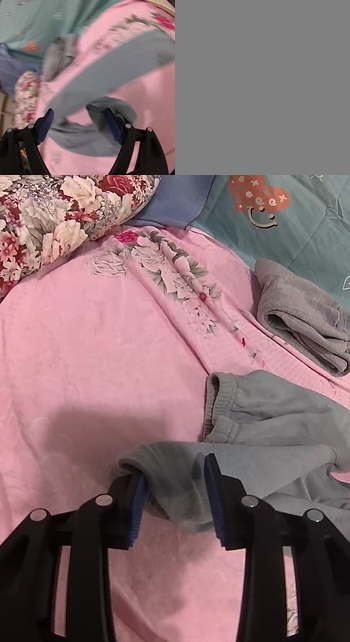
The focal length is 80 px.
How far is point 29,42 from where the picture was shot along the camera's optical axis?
16.96 inches

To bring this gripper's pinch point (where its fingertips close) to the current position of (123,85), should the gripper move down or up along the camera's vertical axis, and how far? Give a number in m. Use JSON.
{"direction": "up", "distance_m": 0.042}

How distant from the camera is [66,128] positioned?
25.0 cm

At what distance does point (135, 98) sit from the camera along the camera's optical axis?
156mm

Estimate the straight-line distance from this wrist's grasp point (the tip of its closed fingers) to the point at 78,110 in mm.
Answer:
137

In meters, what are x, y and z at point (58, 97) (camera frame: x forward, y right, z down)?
(0.366, -0.136, 0.045)

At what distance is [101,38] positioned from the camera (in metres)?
0.263

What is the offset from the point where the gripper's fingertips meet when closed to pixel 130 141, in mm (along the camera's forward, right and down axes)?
(-74, 51, 10)

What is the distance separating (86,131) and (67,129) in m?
0.079

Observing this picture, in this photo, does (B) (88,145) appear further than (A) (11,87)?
No

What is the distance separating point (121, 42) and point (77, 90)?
0.220 m

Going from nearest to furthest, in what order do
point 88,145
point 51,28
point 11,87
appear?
point 88,145 < point 51,28 < point 11,87

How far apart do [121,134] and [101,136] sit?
0.123 meters

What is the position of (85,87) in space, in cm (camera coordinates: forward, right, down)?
(26.8, -0.8, -0.1)

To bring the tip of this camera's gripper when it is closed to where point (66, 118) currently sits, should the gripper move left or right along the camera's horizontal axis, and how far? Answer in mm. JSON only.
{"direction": "left", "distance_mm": 63}

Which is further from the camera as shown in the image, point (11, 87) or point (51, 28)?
point (11, 87)

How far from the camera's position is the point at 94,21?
0.311 meters

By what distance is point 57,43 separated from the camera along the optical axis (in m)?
0.304

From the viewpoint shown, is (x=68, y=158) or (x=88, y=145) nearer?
(x=88, y=145)

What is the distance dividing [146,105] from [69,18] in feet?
1.639

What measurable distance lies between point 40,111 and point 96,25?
0.639 m

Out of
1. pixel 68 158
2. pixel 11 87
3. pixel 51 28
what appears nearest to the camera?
pixel 68 158

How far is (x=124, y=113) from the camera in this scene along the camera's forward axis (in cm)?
13.8

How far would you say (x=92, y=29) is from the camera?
11.75 inches

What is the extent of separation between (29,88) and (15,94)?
3.634 ft

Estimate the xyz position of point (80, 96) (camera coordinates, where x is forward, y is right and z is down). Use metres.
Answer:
(0.268, -0.023, 0.029)

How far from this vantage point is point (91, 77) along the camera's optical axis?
26.1 cm
